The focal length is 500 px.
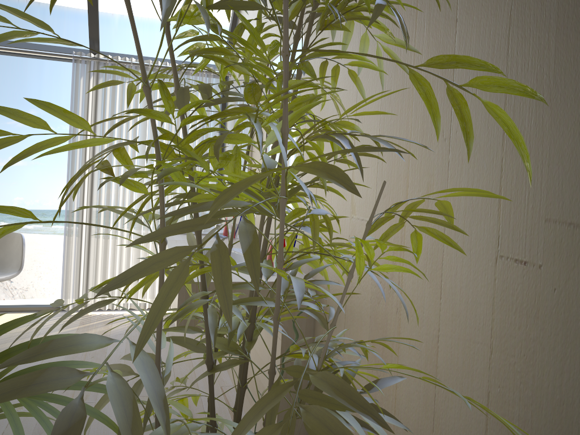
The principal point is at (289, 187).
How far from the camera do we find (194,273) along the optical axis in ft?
2.38

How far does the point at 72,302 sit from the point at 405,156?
356 centimetres

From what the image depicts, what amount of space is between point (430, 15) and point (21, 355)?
116 cm

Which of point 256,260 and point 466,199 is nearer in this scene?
point 256,260

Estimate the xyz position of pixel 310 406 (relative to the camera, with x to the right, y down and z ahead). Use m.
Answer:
(0.02, 0.22, 0.49)

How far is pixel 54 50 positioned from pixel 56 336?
12.9ft

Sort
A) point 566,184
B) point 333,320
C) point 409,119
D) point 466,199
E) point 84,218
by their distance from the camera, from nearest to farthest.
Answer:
1. point 333,320
2. point 566,184
3. point 466,199
4. point 409,119
5. point 84,218

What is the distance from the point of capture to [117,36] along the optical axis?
13842 mm

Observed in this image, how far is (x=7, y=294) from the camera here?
43.0ft

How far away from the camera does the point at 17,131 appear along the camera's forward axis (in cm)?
1308

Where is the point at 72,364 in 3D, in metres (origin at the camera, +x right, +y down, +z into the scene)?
(-0.30, 0.25, 0.70)

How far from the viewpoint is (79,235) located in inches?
159

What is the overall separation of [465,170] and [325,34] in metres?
1.12

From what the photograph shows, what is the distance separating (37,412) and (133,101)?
3788 mm

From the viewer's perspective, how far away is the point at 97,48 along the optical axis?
4.09 metres

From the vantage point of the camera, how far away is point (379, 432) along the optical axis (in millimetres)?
664

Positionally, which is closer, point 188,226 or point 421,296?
point 188,226

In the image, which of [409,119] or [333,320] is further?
[409,119]

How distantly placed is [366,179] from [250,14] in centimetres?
240

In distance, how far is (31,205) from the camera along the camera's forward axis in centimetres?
1328

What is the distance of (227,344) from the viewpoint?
31.3 inches

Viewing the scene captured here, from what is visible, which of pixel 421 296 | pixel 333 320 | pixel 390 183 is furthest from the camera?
pixel 390 183

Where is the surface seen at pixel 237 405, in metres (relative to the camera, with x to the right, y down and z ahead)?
(-0.09, 0.36, 0.83)
